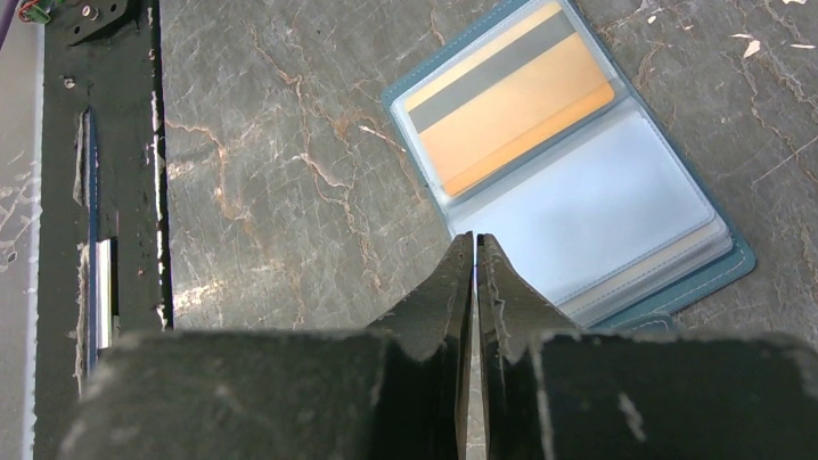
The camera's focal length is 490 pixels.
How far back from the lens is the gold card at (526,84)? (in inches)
8.5 in.
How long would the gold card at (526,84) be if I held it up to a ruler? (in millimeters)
85 mm.
